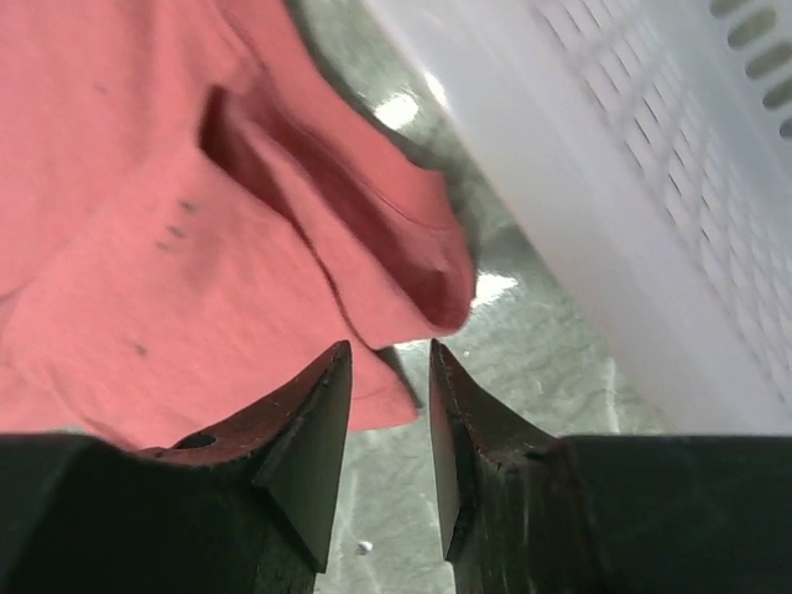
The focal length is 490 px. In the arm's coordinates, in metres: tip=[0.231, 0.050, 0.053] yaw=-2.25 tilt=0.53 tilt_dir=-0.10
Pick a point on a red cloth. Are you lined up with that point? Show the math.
Red cloth: pixel (210, 223)
Where the gripper would land: (415, 314)
Error right in the picture ≈ -0.075 m
Error up in the picture ≈ 0.029 m
Picture right, in the arm's axes = (cos(yaw), sin(yaw)) = (cos(-2.25), sin(-2.25)) = (-0.628, -0.778)
Picture up, in the arm's axes = (-sin(yaw), cos(yaw)) = (0.778, -0.628)
Move = error right × picture right + error up × picture up = -0.075 × (-0.628, -0.778) + 0.029 × (0.778, -0.628) = (0.070, 0.040) m
New position = tip + move = (0.231, 0.050) + (0.070, 0.040) = (0.301, 0.090) m
Length of the move = √(0.070² + 0.040²) = 0.081 m
Lined up (within 0.02 m)? 0.081 ≥ 0.02, so no
